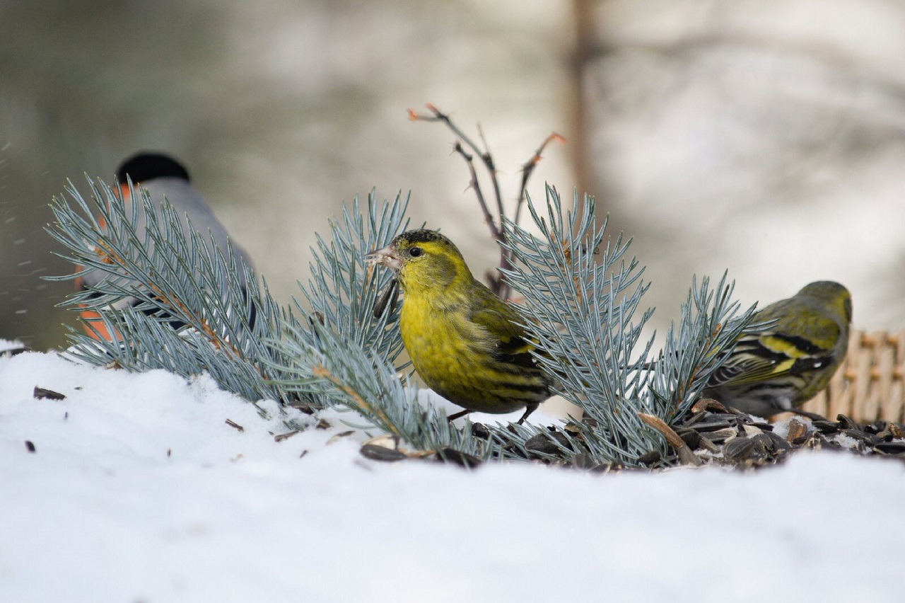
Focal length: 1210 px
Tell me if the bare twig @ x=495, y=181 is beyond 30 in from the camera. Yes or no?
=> no
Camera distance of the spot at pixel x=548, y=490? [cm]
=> around 22.5 cm
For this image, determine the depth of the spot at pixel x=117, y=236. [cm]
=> around 26.8 cm
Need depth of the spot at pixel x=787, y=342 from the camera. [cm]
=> around 43.0 cm
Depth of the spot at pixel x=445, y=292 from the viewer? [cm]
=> around 33.6 cm
